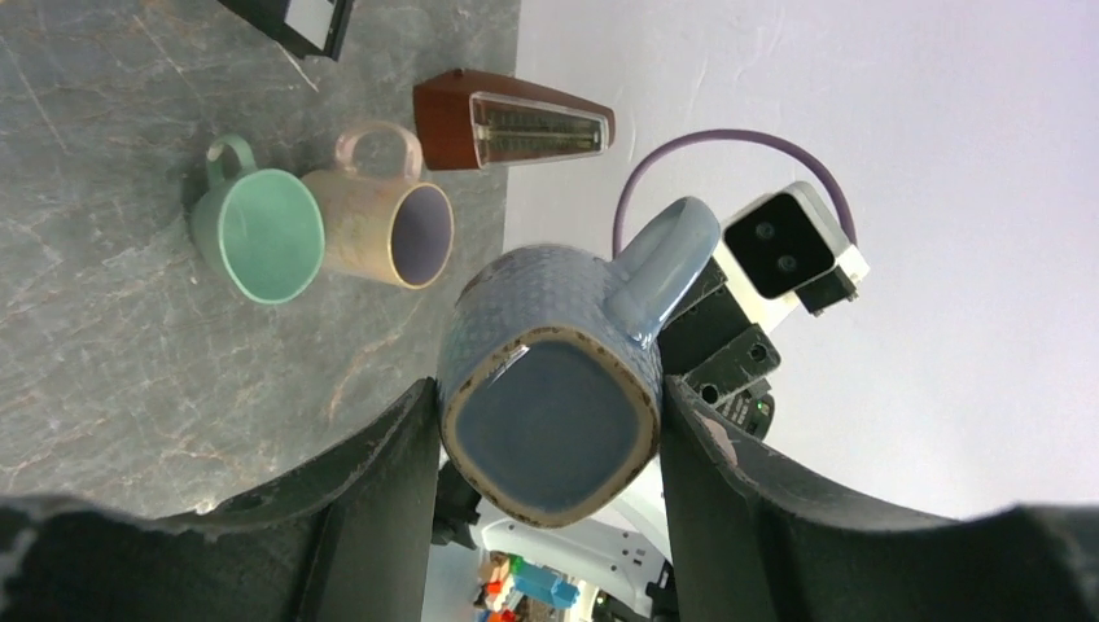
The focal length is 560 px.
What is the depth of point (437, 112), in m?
0.578
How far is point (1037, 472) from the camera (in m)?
0.663
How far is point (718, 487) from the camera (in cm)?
8.7
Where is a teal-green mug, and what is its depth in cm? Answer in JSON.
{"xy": [257, 226], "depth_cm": 42.8}
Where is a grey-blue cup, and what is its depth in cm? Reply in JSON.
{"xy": [551, 357], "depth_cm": 11.7}
